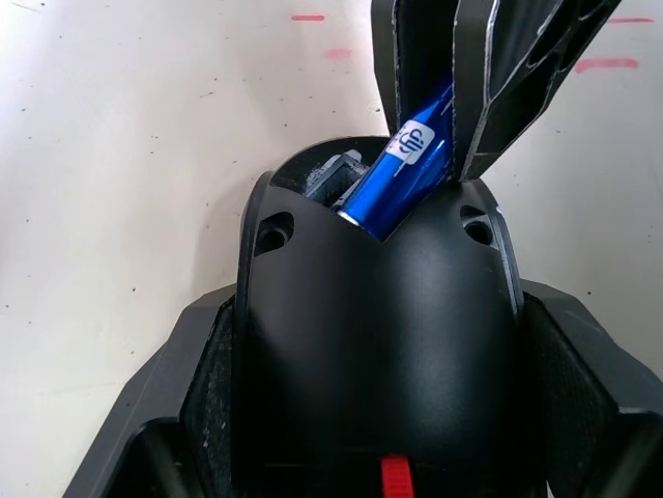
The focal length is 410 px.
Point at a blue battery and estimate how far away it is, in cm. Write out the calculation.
Pixel: (412, 165)
Edges: (390, 142), (438, 184)
Apparent span = sqrt((438 - 390)^2 + (184 - 142)^2) = 64 px
Real span: about 1.4 cm
Depth = focal length * real span / apparent span = 410 * 1.4 / 64 = 9.0 cm
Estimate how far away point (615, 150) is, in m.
0.123
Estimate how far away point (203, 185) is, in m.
0.124
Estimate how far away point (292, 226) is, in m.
0.086
